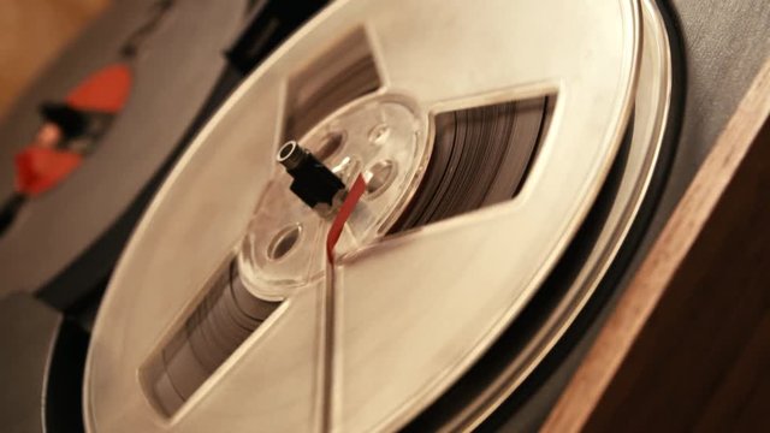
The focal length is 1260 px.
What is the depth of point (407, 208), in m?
0.30
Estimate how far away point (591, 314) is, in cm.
26.5
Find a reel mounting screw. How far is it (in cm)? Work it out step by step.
Location: (312, 179)
Endpoints: (283, 146), (336, 208)
Span in the image = sqrt((336 - 283)**2 + (208 - 146)**2) = 82 px
Physical span ~ 2.0 cm
Depth = focal length * physical span / span in the image = 1260 * 2.0 / 82 = 30.7 cm
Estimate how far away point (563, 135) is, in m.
0.28
